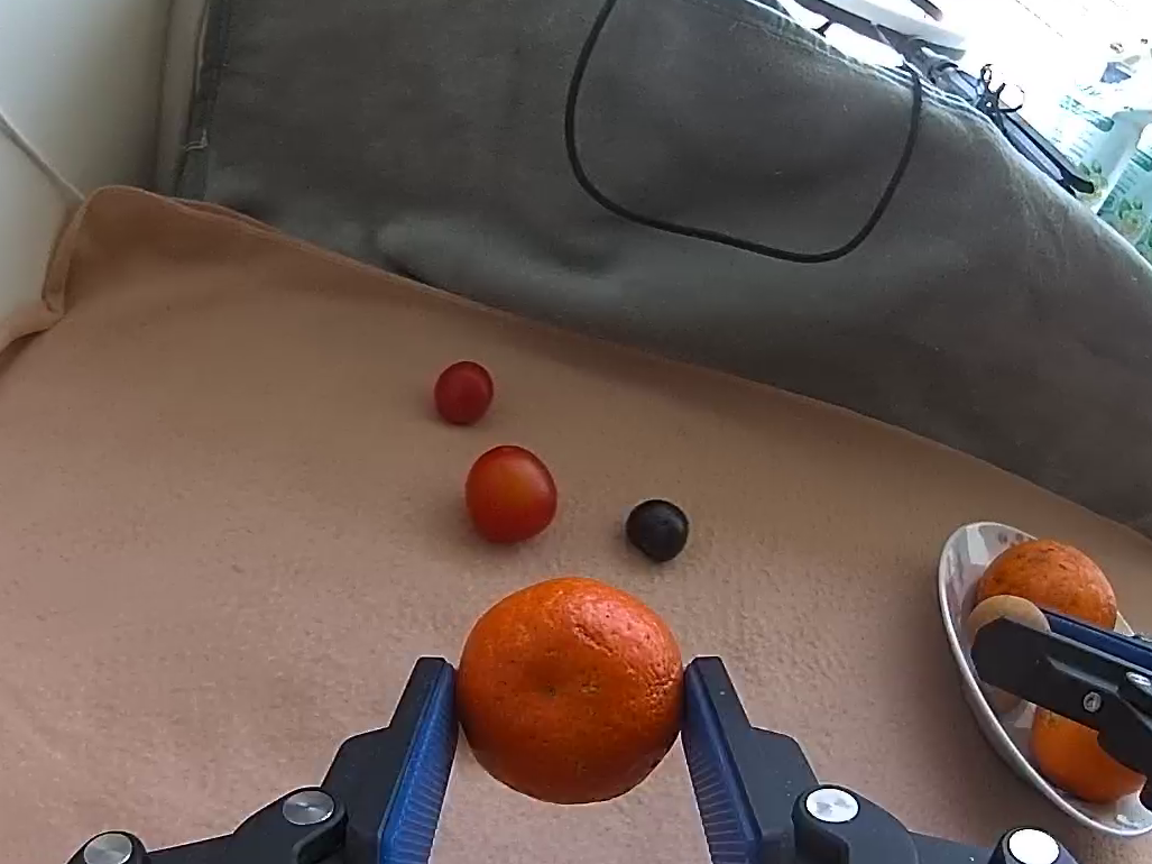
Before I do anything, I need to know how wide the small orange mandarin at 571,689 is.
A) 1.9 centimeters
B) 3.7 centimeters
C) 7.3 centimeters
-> B
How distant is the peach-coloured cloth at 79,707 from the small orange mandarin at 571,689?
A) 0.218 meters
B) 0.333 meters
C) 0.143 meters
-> C
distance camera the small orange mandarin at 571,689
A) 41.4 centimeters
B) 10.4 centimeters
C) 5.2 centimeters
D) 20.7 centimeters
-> B
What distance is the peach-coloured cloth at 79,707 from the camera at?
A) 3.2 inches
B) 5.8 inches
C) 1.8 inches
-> B
